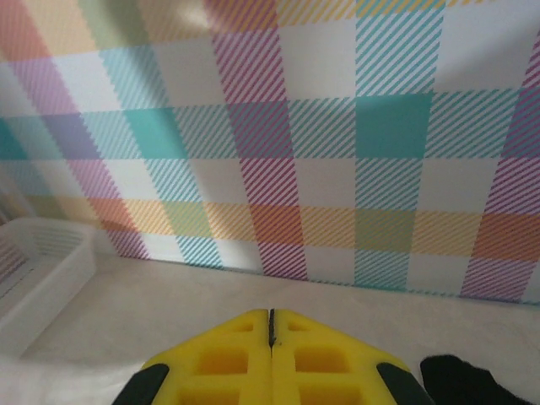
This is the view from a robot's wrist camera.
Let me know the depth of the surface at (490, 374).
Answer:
~16.2 in
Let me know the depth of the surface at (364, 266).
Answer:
~22.8 in
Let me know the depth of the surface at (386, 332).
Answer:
~20.2 in
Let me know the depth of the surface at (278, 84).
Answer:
~16.7 in
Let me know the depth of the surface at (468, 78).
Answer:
~14.4 in
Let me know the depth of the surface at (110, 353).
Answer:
~22.0 in
